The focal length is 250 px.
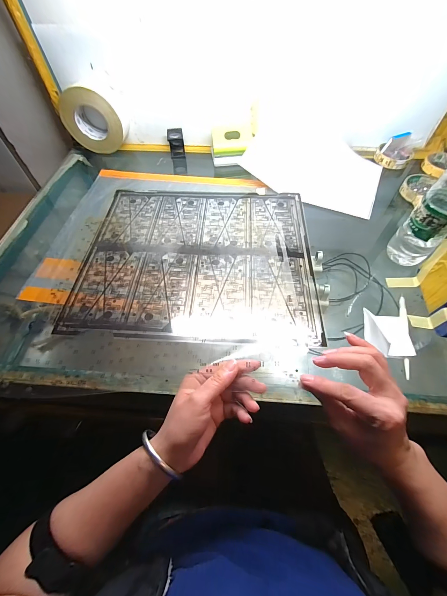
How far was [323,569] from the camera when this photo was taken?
22.1 centimetres

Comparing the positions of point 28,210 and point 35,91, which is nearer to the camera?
point 28,210

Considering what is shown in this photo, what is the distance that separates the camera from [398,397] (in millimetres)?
235

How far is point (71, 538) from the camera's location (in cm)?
23.3

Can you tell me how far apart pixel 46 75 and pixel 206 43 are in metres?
0.385

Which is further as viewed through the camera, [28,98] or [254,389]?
[28,98]

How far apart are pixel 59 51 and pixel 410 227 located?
31.94 inches

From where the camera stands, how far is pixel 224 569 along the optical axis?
0.212 meters

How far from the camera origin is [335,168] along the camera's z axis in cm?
63.2

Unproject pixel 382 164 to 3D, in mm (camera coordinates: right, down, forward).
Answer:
(401, -337, 630)

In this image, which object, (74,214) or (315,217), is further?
(315,217)

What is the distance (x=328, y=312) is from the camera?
23.75 inches

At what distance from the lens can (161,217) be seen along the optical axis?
528 mm

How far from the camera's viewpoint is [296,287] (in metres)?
0.424

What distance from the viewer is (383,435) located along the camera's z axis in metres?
0.231

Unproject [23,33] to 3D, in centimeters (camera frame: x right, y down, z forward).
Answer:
(-40.7, -53.8, 50.9)

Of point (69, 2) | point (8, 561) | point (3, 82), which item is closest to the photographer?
point (8, 561)

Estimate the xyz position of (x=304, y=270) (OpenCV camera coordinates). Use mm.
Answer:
(145, -48, 446)

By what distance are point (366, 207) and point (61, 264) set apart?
24.70 inches

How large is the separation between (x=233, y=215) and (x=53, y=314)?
37.8cm

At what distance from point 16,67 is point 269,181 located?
69.6 cm

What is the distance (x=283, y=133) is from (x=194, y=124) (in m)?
0.243

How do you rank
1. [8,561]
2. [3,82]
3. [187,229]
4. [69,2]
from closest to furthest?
[8,561] → [187,229] → [69,2] → [3,82]
